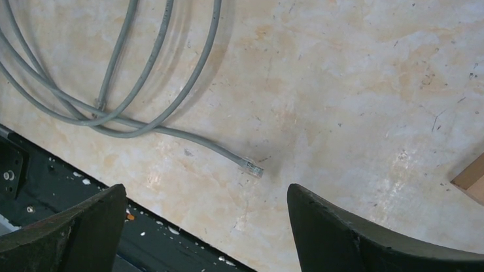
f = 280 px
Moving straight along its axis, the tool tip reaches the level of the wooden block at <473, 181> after 2.5 cm.
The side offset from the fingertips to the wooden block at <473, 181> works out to 17.9 cm right.
